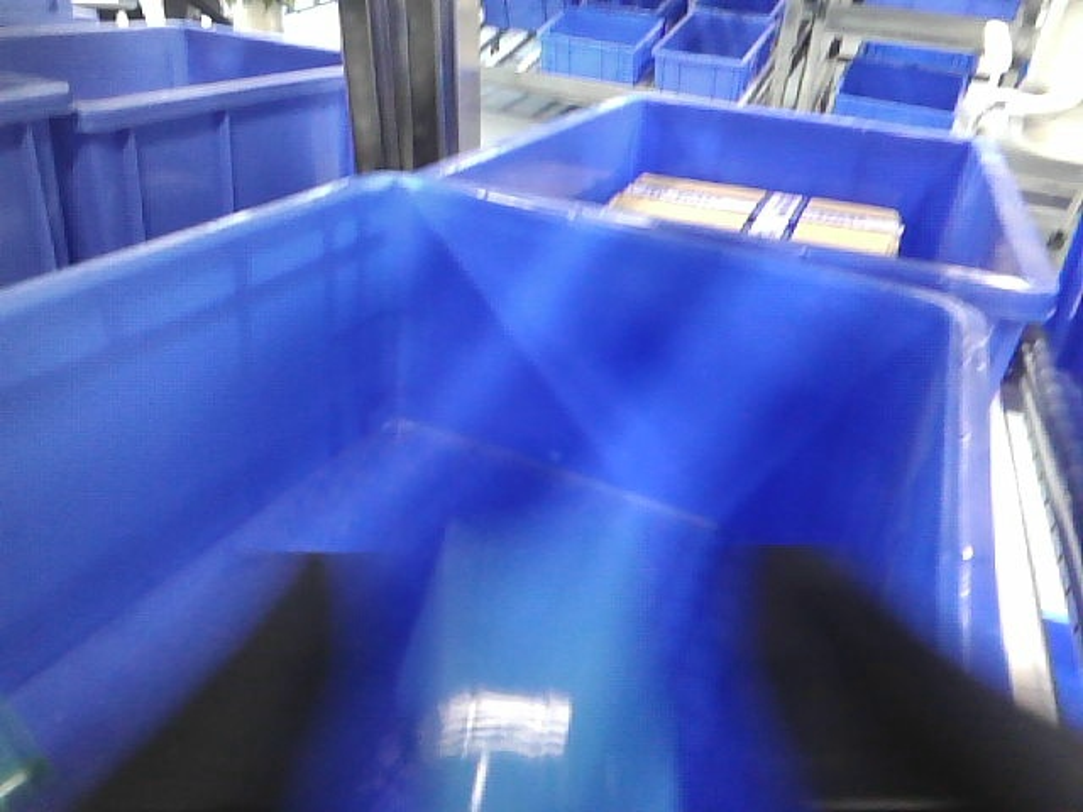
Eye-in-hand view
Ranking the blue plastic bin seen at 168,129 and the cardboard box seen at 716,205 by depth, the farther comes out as the cardboard box.
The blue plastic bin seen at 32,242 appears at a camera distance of 22.5 in.
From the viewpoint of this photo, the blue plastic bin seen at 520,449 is 20.3 in away.
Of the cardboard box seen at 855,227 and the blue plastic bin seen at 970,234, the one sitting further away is the cardboard box.
